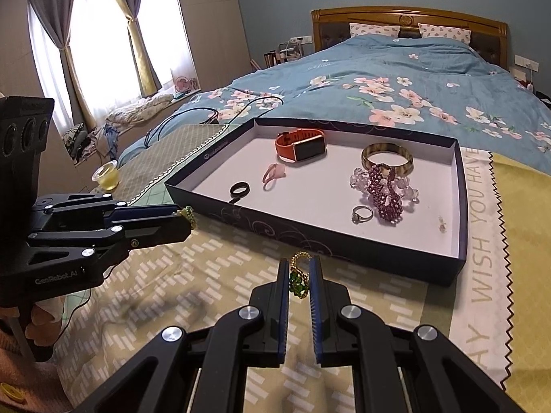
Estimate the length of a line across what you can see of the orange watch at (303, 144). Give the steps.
True span ≈ 6.2 cm
Endpoints: (276, 149), (325, 140)
Span in pixels = √((325 - 276)² + (149 - 140)²) = 50 px
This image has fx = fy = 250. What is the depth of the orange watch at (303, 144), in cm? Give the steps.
Depth = focal length · true span / span in pixels = 250 · 6.2 / 50 = 31.0 cm
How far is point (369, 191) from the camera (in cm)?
22.3
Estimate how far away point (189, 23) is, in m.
1.789
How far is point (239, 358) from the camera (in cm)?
6.0
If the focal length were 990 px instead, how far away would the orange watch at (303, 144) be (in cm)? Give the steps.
Depth = focal length · true span / span in pixels = 990 · 6.2 / 50 = 122.8 cm
